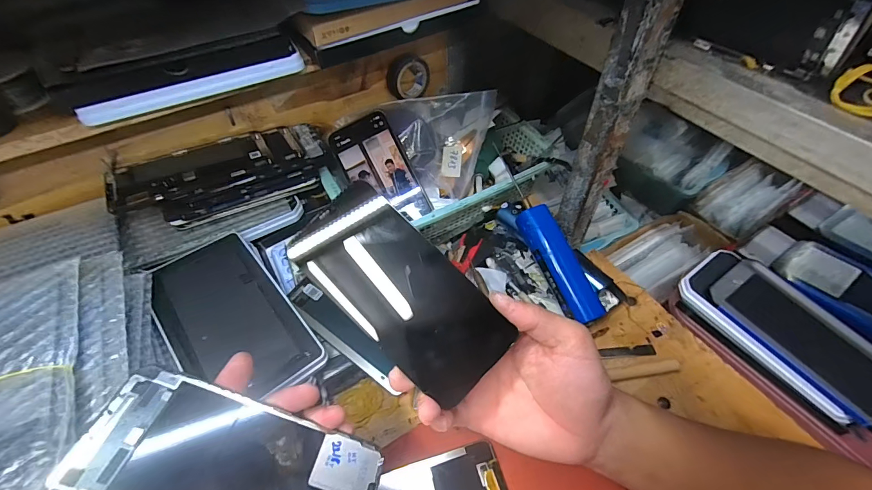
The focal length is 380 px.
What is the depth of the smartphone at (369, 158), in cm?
44.8
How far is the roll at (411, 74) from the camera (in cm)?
49.7
